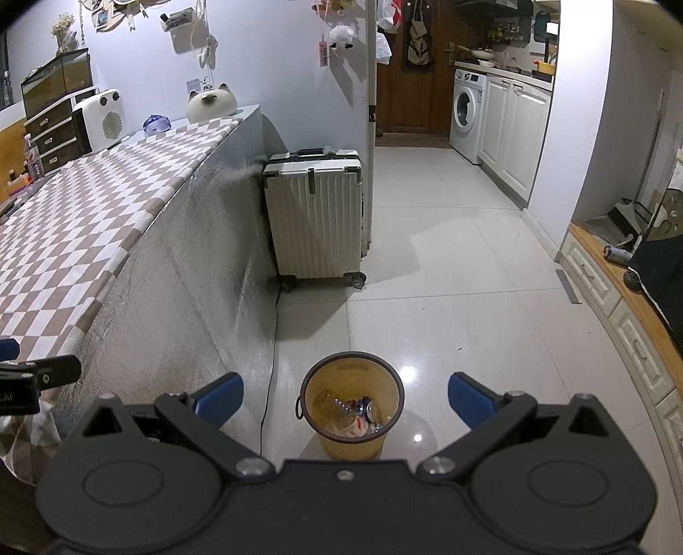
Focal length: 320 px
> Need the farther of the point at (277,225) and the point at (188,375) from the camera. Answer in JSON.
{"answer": "point at (277,225)"}
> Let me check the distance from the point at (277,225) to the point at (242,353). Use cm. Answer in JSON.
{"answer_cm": 55.0}
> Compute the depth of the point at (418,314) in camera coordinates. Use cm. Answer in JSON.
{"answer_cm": 124.6}
